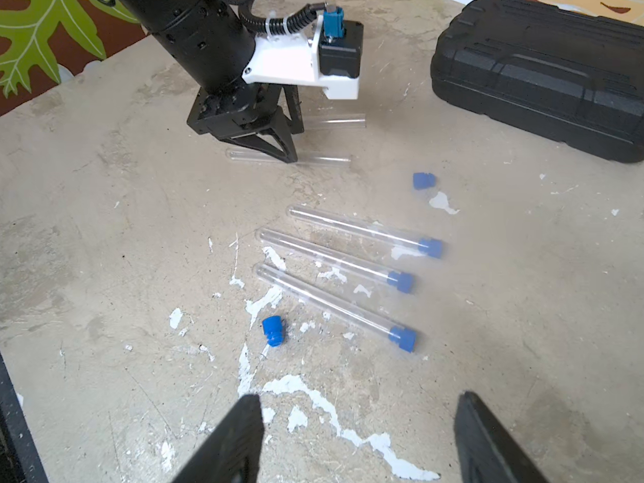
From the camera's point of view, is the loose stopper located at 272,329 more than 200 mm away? Yes.
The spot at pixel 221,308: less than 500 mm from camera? Yes.
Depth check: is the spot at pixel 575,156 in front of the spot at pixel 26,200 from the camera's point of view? Yes.
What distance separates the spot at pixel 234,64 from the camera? 269 mm.
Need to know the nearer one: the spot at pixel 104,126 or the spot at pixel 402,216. The spot at pixel 402,216.
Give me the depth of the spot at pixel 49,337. 348 mm.
